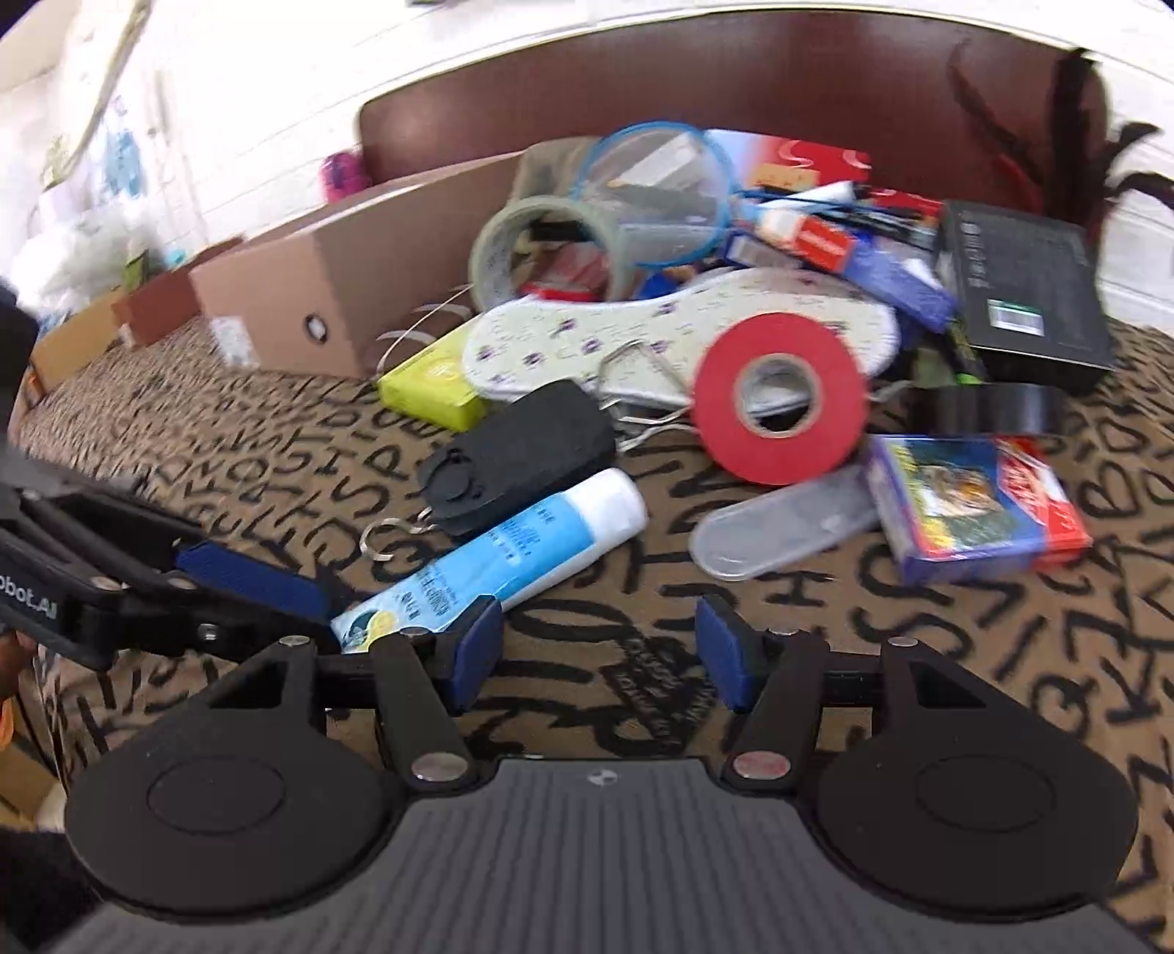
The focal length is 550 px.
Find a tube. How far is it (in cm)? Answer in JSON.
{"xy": [514, 544], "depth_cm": 18.6}
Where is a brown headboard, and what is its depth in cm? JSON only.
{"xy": [734, 74], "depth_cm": 37.4}
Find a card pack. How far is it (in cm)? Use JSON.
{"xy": [969, 507], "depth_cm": 16.8}
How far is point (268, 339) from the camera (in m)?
0.400
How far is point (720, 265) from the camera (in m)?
0.325
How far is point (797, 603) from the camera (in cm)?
17.0
